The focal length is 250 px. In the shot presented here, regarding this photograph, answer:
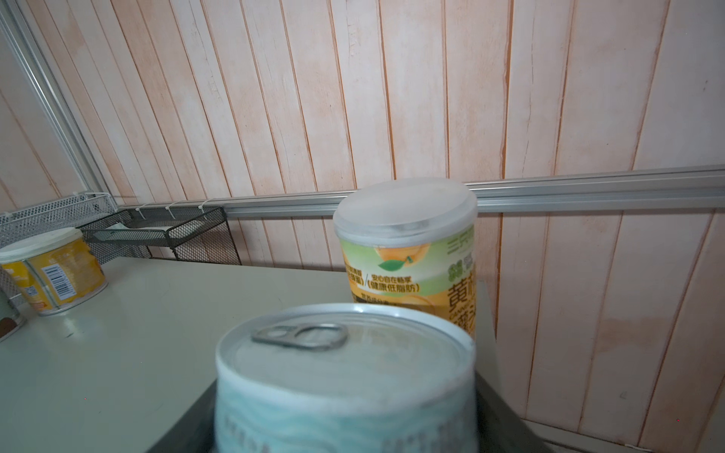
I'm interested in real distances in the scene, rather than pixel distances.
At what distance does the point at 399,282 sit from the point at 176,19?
1.845 ft

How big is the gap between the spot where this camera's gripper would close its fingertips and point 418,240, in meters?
0.06

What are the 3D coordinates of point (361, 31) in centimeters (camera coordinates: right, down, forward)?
(2.1, -23.3, 33.0)

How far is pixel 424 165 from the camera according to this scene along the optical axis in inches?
14.15

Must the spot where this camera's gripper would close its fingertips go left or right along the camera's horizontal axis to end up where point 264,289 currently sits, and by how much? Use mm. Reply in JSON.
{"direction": "left", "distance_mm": 78}

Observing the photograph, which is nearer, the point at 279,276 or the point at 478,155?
the point at 279,276

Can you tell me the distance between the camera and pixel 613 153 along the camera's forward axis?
272 mm

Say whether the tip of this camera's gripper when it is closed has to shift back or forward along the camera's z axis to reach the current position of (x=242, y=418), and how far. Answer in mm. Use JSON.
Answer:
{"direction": "back", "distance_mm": 40}

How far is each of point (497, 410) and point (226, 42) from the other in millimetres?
525

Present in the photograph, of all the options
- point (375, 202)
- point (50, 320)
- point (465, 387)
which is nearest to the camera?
point (465, 387)

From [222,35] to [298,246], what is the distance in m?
0.36

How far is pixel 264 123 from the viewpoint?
0.44 m

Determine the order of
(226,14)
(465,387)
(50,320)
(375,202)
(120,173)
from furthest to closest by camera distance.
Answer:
(120,173), (226,14), (50,320), (375,202), (465,387)

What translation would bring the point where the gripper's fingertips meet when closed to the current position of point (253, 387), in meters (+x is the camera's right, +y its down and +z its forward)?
(-0.020, -0.015, -0.037)

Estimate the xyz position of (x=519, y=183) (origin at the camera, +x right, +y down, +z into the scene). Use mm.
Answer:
(209, -43, 302)

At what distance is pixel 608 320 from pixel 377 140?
384mm

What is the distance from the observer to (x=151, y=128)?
544 mm

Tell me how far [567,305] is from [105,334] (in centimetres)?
53.9

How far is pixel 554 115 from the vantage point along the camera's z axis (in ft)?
0.92

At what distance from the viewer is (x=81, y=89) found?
0.57 metres

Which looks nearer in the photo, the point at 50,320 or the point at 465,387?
the point at 465,387

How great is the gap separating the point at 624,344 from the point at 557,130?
0.942 ft

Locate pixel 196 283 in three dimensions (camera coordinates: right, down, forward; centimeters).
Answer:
(-16.9, 6.6, 28.8)

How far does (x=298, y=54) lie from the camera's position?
374mm

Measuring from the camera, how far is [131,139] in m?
0.58

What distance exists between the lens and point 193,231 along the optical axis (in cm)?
43.2
